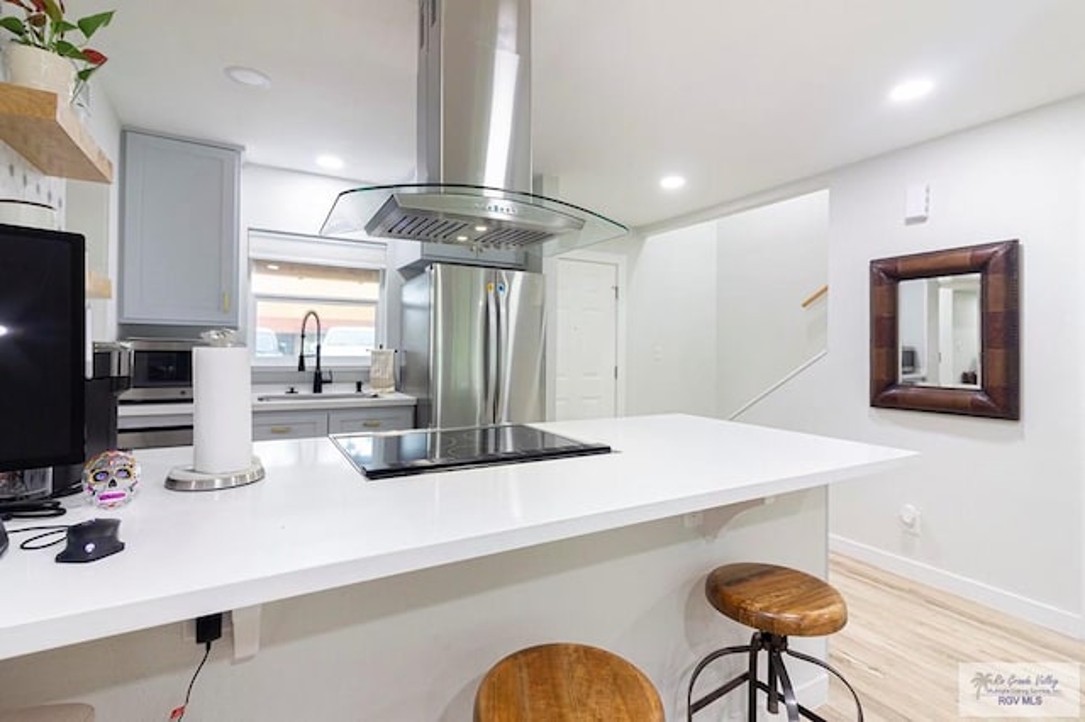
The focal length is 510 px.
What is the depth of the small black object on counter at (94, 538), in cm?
73.9
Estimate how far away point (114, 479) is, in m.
0.950
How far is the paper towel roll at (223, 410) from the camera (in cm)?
109.2
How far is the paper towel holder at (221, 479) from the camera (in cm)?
109.5
